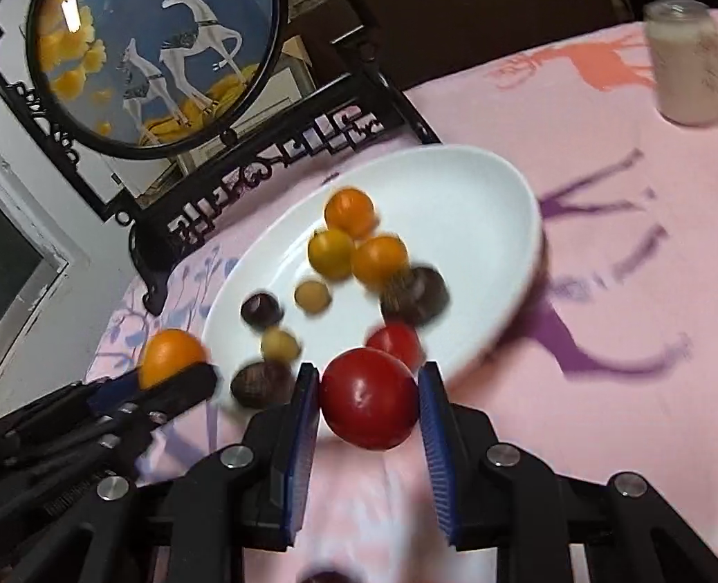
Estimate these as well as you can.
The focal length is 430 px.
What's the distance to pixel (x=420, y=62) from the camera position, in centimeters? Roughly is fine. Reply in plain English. About 101 cm from the camera.
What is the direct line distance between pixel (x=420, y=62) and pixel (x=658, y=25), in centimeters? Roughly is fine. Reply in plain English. Around 91 cm, point to point.
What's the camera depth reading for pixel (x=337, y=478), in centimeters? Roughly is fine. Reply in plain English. I'd say 22 cm.
